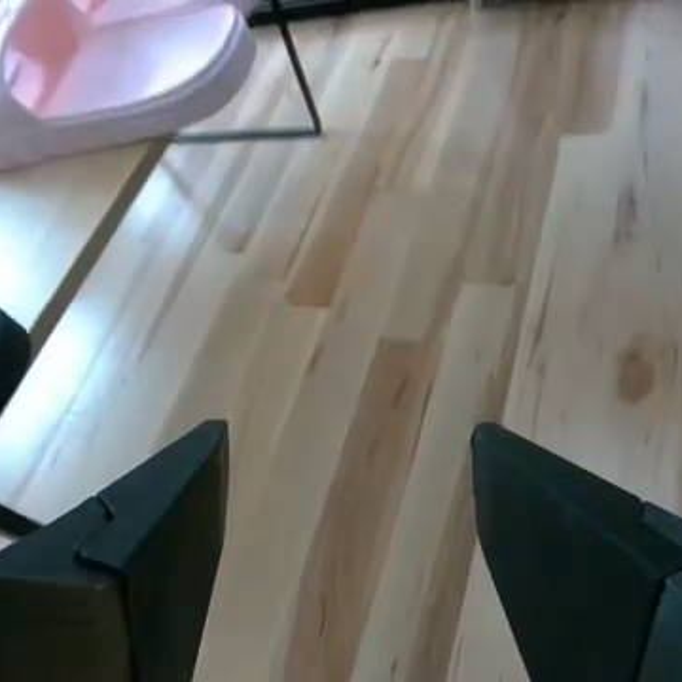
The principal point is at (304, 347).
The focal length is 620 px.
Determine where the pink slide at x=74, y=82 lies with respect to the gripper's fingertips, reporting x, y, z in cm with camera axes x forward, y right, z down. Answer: 26.3, -15.0, -18.0
